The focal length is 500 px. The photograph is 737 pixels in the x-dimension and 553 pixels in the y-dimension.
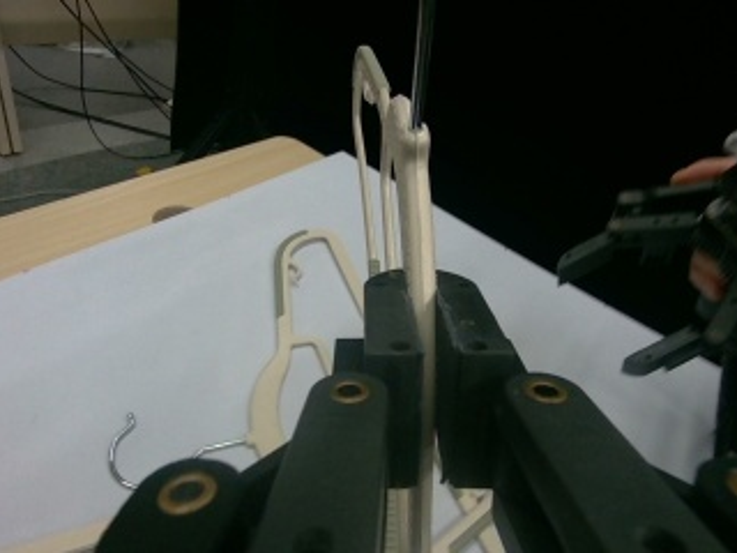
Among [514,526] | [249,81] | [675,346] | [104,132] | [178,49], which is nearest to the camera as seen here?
[514,526]

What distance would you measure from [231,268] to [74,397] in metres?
0.161

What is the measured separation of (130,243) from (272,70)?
108.7cm

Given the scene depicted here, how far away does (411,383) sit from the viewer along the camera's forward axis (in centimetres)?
8.0

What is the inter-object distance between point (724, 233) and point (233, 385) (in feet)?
1.047

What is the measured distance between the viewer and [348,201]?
565mm

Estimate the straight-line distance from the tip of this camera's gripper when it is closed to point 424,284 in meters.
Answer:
0.014

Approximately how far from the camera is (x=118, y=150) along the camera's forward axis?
1.671 metres

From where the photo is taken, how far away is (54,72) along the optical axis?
1.928 metres

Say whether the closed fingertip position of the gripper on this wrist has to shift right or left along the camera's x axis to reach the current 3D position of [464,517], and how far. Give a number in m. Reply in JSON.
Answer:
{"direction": "right", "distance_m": 0.050}

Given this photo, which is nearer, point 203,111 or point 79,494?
point 79,494

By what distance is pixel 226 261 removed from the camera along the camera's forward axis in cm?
44.1

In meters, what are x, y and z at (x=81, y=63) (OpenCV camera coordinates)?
(-1.125, -0.836, 1.965)

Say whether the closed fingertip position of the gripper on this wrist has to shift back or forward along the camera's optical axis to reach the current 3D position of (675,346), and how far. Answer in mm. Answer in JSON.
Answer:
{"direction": "forward", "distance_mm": 154}

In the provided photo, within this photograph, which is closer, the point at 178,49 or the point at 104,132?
the point at 178,49

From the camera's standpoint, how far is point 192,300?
39.7 centimetres

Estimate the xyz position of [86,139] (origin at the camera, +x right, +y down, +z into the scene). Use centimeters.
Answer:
(-94.5, -45.9, 167.9)

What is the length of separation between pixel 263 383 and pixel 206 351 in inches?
1.97

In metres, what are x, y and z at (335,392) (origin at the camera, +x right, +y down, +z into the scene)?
(-0.005, 0.017, 0.071)

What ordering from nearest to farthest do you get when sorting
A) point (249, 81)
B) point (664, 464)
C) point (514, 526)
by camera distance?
point (514, 526) → point (664, 464) → point (249, 81)

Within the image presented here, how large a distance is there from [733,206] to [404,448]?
0.293m

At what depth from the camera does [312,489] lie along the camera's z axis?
5.2 cm

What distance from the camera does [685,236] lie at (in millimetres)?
295

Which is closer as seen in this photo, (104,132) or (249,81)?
(249,81)

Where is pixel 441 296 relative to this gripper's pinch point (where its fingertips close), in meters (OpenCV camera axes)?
(0.003, -0.004, -0.014)

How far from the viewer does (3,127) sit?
145.1cm

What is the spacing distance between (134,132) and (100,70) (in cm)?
50.3
